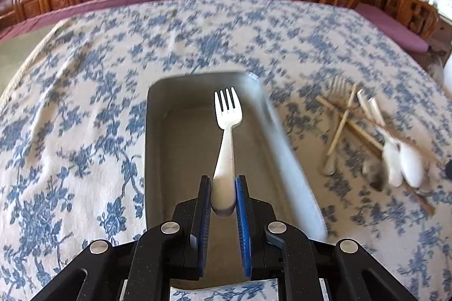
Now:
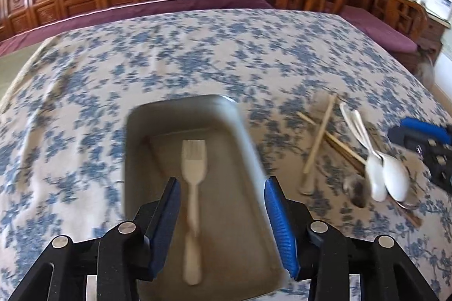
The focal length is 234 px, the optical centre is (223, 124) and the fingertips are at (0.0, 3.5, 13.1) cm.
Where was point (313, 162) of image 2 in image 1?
[334, 144]
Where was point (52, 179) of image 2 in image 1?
[65, 153]
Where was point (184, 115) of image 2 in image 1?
[207, 92]
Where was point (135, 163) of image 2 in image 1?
[155, 138]
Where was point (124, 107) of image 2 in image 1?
[142, 84]
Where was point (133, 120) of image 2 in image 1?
[153, 94]
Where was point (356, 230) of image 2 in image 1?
[374, 213]
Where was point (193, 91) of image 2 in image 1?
[214, 69]
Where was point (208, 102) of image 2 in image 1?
[231, 80]
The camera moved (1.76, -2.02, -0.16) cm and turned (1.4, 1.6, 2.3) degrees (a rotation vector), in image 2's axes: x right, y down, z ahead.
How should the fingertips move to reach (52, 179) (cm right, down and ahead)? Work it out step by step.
Match in image 1: (65, 153)
Lens distortion: too large to triangulate
Depth by eye: about 22.9 cm
Right of the camera: about -21.5 cm
Down from the camera: about 6.9 cm
Offset = (right, down, depth) - fingertips = (-21.5, 6.9, 22.9) - (0.0, 3.5, 13.1) = (-21.5, 3.4, 9.8) cm
Is that point where the fingertips would close? no
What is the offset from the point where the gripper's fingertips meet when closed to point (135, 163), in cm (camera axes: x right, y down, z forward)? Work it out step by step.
Match in image 1: (155, 138)
Lens distortion: too large to triangulate
Depth by eye: about 23.5 cm
Right of the camera: about -9.4 cm
Down from the camera: about 4.1 cm
Offset = (right, down, depth) - fingertips = (-9.4, 4.1, 23.5) - (0.0, 3.5, 13.1) = (-9.4, 0.6, 10.4) cm
Is that point where the fingertips would close? no
